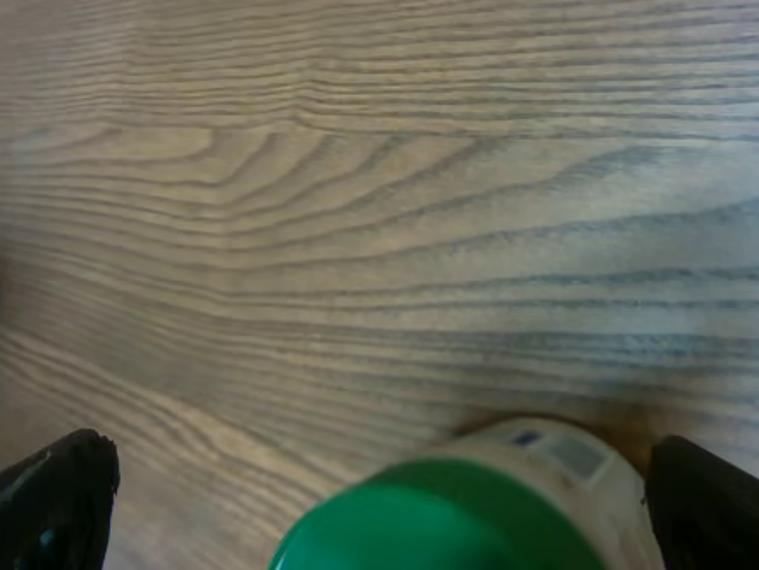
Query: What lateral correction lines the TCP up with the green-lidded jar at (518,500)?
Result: 2.1 cm to the right
